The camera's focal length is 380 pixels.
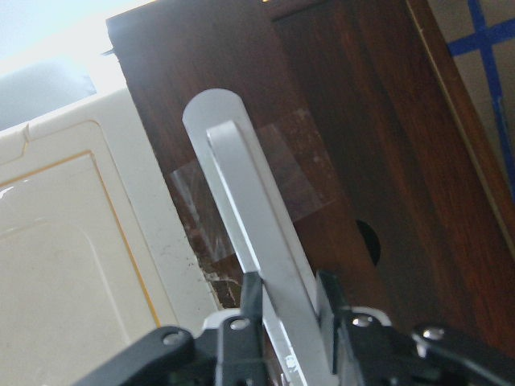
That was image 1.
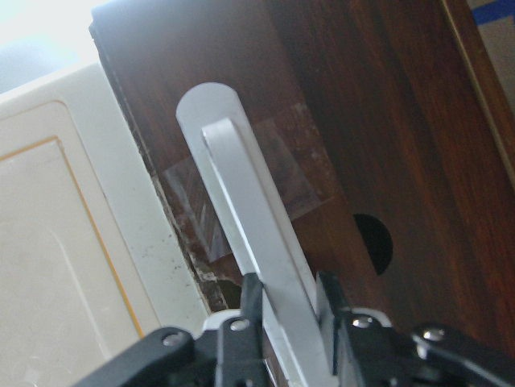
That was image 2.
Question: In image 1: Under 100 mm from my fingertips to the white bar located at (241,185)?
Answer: Yes

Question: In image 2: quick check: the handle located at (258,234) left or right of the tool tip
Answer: Left

